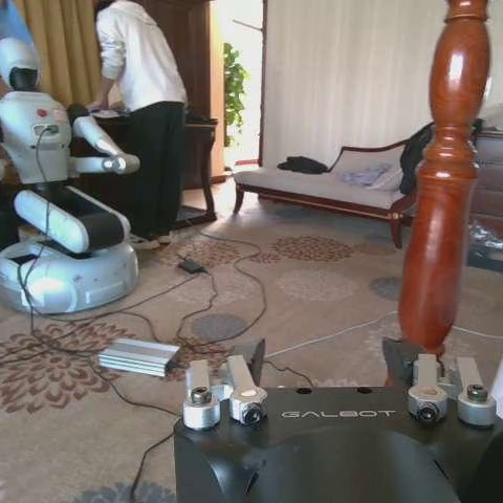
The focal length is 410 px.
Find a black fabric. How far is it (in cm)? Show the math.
Location: (156, 125)
Edge pixels: (157, 103), (157, 235)
Apparent span = 235 - 103 = 132 px
True span ~ 83.7 cm
Depth = focal length * true span / apparent span = 410 * 83.7 / 132 = 260.0 cm
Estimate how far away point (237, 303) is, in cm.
201.1
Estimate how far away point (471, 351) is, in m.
1.716
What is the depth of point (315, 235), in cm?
323.2
